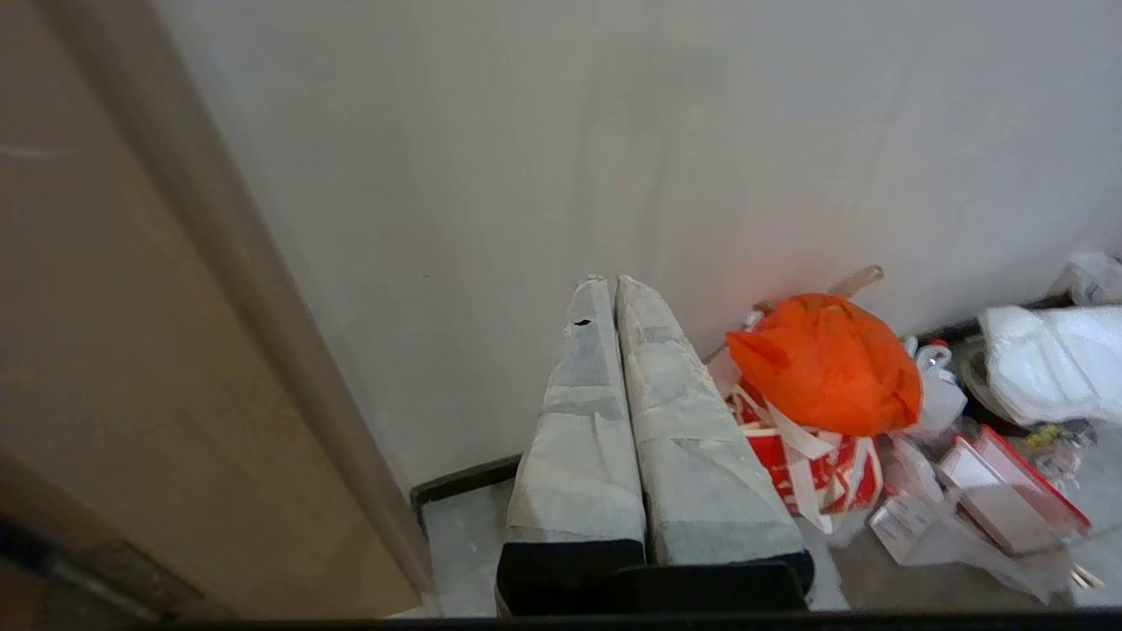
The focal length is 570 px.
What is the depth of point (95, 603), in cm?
54.3
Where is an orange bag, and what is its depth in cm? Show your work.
Position in the image: (824, 360)
Edges: (787, 299), (866, 435)
Span in the image = √((866 − 787)² + (435 − 299)²) = 157 px
Real span ≈ 19.7 cm
Depth = focal length × real span / span in the image = 570 × 19.7 / 157 = 71.5 cm
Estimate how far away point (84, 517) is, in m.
0.473
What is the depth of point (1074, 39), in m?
0.642
